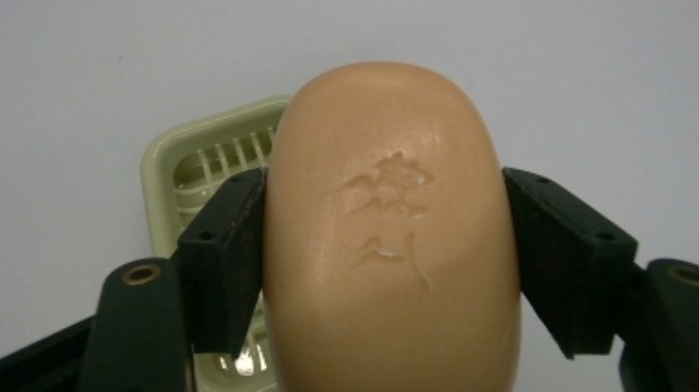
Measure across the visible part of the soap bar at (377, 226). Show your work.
Real span ~ 5.3 cm
Opposite edges: (265, 226), (511, 226)
Span in the image = 511 - 265 = 246 px
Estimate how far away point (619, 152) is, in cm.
21.0
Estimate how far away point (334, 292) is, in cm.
7.2
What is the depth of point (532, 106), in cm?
22.4
